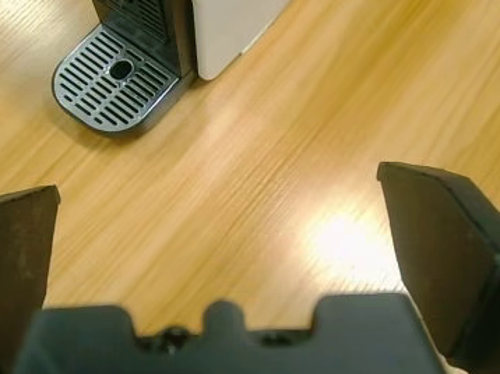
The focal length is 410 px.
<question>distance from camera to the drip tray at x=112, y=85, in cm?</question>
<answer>32.2 centimeters.</answer>
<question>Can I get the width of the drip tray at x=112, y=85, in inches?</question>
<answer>3.4 inches.</answer>
